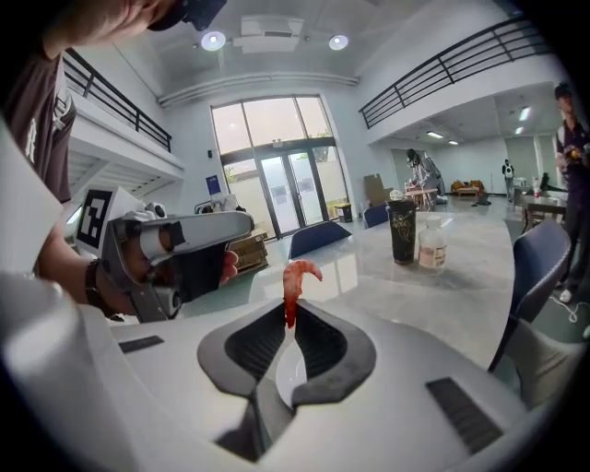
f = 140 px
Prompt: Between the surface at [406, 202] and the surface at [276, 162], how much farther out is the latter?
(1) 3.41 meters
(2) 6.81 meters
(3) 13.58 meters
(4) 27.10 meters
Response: 1

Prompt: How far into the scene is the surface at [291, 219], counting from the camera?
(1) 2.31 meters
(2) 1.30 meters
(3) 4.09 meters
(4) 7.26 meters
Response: 3

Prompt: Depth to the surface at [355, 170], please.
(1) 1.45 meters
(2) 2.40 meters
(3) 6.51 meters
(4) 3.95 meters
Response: 4

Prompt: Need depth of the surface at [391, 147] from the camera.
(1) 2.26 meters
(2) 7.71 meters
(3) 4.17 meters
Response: 3

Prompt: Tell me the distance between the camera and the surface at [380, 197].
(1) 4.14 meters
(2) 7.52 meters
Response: 1

